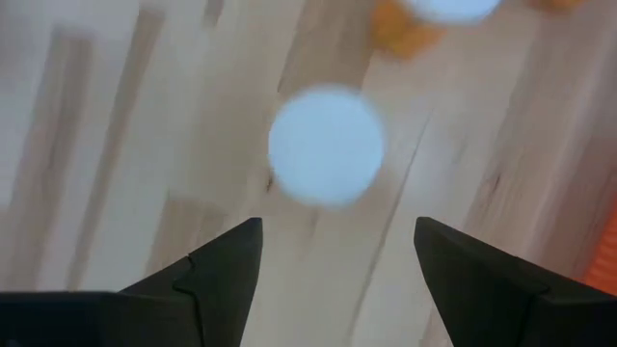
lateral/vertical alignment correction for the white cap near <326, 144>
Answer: 0.004 meters to the left and 0.025 meters up, then it's aligned.
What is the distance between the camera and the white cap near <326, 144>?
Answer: I'd say 0.118 meters.
